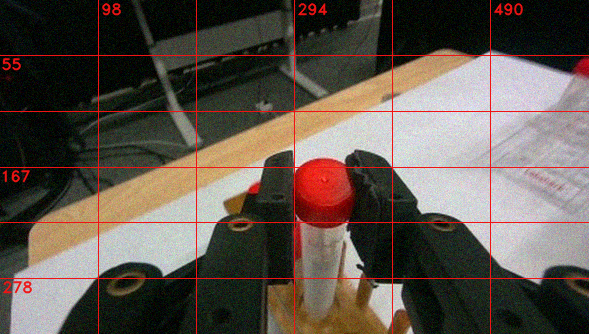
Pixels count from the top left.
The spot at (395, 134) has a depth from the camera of 418 mm.
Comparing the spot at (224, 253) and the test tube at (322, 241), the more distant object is the test tube at (322, 241).
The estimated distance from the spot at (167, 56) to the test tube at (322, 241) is 1667 mm.
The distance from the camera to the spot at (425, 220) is 70 mm.
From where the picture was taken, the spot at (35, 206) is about 1187 mm away.
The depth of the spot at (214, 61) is 2089 mm.
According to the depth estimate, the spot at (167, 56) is 1515 mm from the camera.
